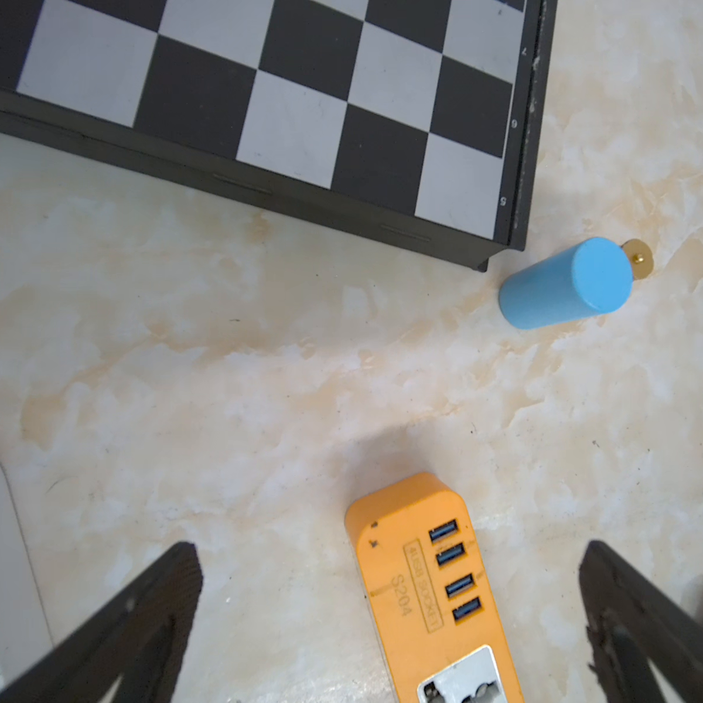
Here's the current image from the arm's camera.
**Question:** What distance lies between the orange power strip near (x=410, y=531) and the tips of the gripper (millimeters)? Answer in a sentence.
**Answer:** It measures 67 millimetres.

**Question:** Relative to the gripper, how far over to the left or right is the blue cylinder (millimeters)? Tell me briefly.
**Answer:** Something like 74 millimetres to the right.

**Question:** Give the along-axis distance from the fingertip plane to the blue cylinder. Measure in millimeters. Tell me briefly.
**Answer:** 86 millimetres ahead.

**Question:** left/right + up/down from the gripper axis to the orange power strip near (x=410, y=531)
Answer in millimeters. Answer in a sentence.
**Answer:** Shift 8 millimetres to the right and 47 millimetres down.

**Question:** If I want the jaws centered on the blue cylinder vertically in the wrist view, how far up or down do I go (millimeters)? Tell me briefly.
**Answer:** Should be 37 millimetres up.

